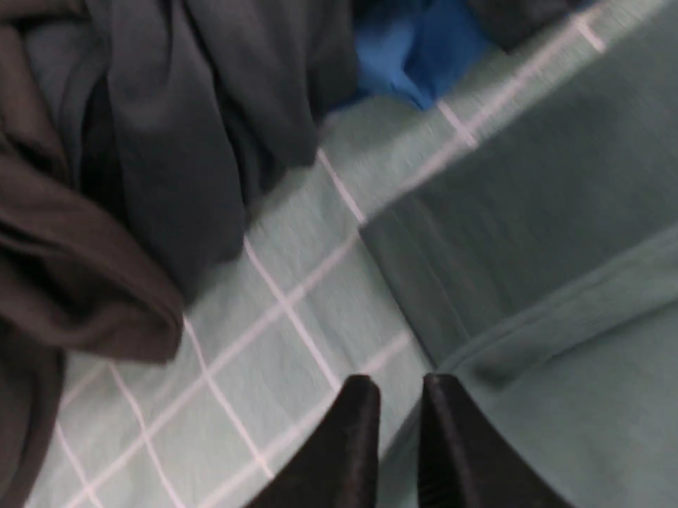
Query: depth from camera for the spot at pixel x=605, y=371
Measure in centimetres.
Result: 20.0
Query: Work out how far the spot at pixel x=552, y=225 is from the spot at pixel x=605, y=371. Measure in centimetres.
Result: 5.1
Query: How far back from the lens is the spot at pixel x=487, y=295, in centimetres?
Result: 22.0
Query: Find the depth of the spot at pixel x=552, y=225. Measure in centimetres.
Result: 21.0
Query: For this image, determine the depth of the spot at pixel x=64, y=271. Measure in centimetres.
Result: 23.0
